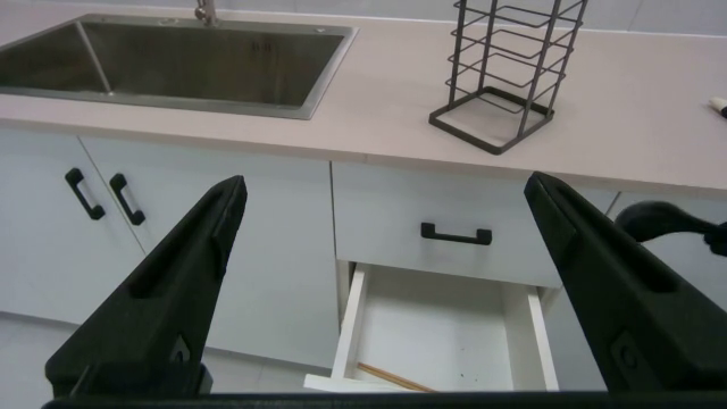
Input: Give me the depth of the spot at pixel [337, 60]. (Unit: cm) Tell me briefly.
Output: The spot at pixel [337, 60] lies at roughly 70 centimeters from the camera.
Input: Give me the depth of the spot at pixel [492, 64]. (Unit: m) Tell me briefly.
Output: From the lens, the spot at pixel [492, 64] is about 0.71 meters away.
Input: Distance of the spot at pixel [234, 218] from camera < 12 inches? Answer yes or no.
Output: yes
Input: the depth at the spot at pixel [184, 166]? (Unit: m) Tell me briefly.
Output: The spot at pixel [184, 166] sits 0.55 meters from the camera.
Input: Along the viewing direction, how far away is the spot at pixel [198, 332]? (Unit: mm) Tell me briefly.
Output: From the lens, the spot at pixel [198, 332] is about 92 millimeters away.
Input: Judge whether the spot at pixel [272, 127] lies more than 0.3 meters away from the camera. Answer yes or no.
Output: yes
